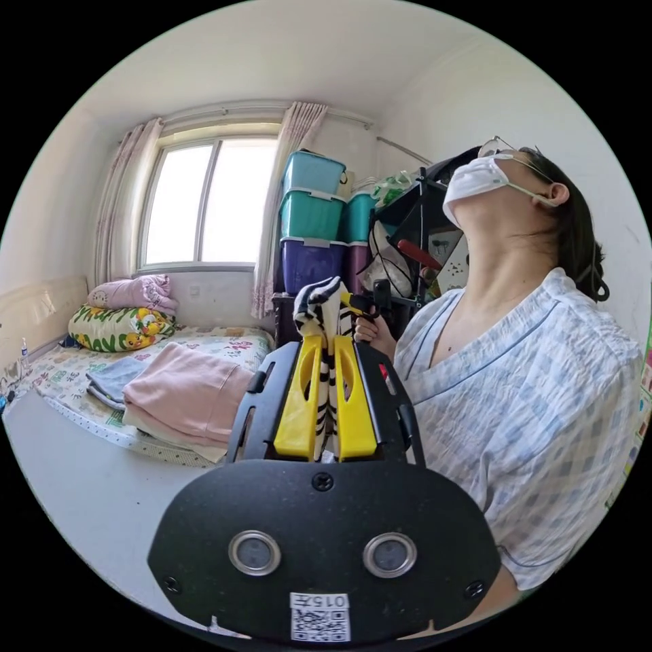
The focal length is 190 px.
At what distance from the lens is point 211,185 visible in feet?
5.480

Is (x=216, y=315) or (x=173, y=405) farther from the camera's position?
(x=216, y=315)

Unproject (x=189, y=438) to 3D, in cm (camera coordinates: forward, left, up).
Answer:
(48.1, 47.4, -35.1)

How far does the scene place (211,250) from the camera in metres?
1.940

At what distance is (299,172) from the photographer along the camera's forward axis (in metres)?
1.148

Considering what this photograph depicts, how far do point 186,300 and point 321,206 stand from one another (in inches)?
72.06

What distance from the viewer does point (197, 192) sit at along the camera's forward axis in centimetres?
165.5

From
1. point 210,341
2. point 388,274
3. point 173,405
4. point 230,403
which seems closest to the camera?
point 173,405

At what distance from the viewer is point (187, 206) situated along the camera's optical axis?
1686 millimetres

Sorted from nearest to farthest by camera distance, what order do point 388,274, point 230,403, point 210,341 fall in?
point 230,403 → point 388,274 → point 210,341

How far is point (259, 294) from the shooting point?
1.830m

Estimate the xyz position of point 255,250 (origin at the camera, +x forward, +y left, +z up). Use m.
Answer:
(2.021, 0.887, 0.984)

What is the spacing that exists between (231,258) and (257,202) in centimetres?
75.7

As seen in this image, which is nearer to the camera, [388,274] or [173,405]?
[173,405]

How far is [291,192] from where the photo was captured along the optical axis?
1149 mm

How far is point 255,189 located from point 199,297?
1.453m

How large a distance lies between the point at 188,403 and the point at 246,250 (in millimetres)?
1977

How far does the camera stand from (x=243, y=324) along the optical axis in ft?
6.773

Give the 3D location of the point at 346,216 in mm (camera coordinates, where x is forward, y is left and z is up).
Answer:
(1356, -133, 941)

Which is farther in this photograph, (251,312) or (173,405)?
(251,312)

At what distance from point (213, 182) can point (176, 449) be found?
2778 millimetres

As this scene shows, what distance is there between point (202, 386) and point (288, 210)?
1277mm

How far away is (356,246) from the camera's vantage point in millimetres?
1275
